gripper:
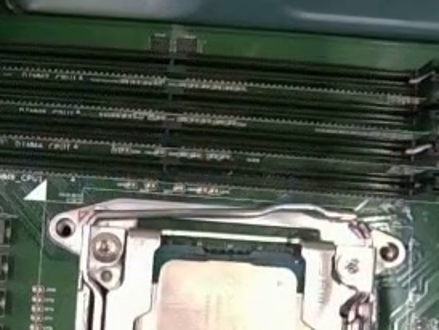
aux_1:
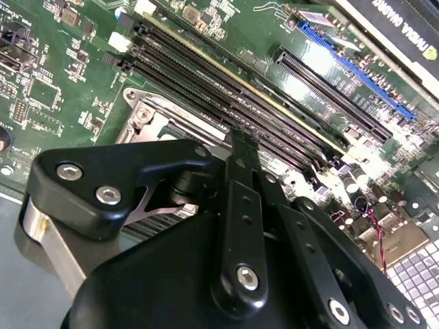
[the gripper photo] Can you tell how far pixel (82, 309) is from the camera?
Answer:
Approx. 6.8 in
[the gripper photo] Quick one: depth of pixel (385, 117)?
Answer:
Approx. 7.7 in
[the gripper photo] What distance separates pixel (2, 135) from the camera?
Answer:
Approx. 7.1 in
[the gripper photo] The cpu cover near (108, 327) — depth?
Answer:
Approx. 6.7 in
